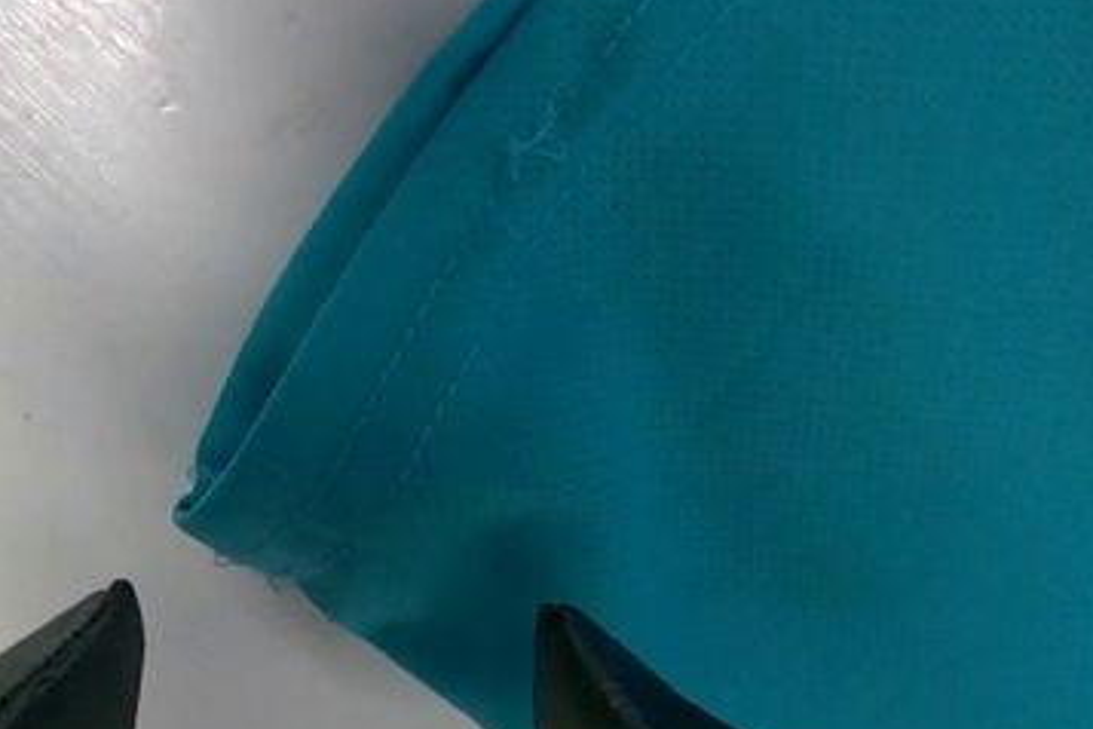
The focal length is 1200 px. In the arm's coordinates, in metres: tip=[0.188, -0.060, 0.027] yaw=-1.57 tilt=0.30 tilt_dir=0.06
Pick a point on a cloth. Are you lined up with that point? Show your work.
Cloth: at (837, 292)
Going straight down, the gripper lands at: (345, 501)
Offset right in the image: about 0.062 m
Offset up in the image: about 0.034 m
Image right, in the arm's axes = (cos(yaw), sin(yaw)) = (cos(-1.57), sin(-1.57)) = (0.001, -1.000)
Image up, in the arm's axes = (-sin(yaw), cos(yaw)) = (1.000, 0.001)
Move = offset right * image right + offset up * image up = 0.062 * (0.001, -1.000) + 0.034 * (1.000, 0.001) = (0.034, -0.062) m
Goal = tip + move = (0.188, -0.060) + (0.034, -0.062) = (0.222, -0.122) m
Length of the move = sqrt(0.034^2 + (-0.062)^2) = 0.071 m
Lined up (within 0.02 m)? 0.071 >= 0.02, so no
